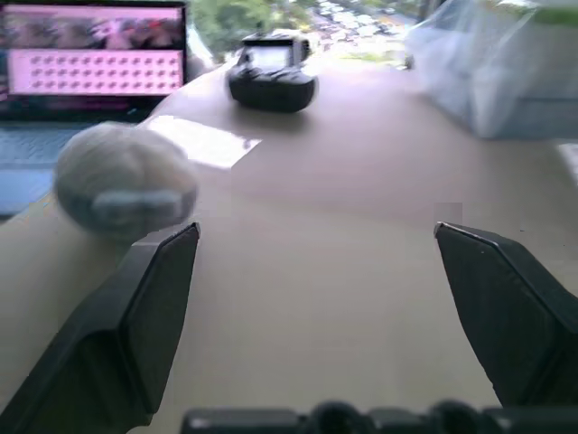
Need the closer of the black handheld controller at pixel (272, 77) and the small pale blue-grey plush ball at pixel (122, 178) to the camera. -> small pale blue-grey plush ball
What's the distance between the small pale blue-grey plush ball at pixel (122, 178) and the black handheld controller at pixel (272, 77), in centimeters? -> 21
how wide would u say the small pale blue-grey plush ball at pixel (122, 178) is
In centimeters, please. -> 9
